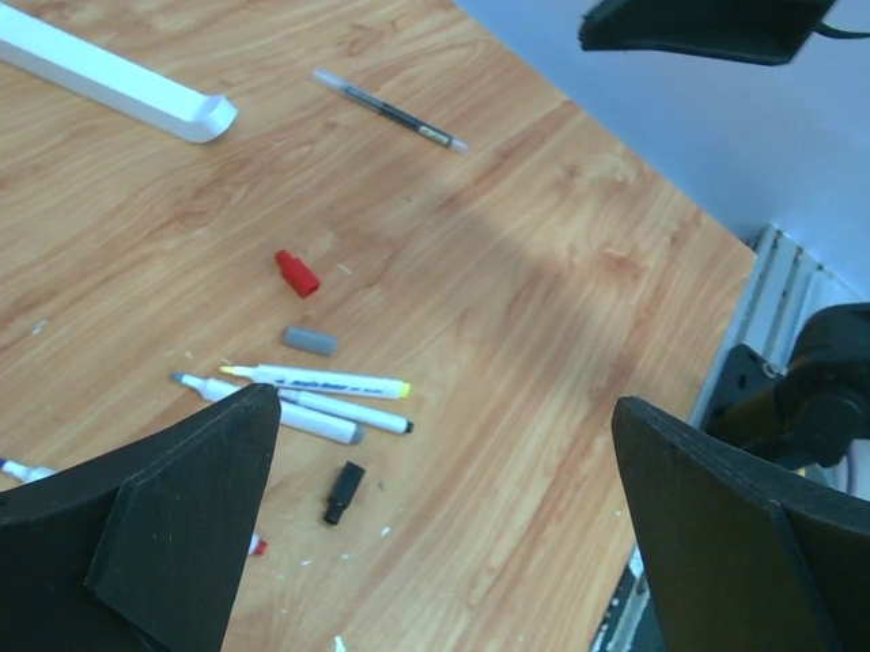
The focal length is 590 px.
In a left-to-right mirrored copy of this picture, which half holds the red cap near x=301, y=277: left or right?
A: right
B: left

A

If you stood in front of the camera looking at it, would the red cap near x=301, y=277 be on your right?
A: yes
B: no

A

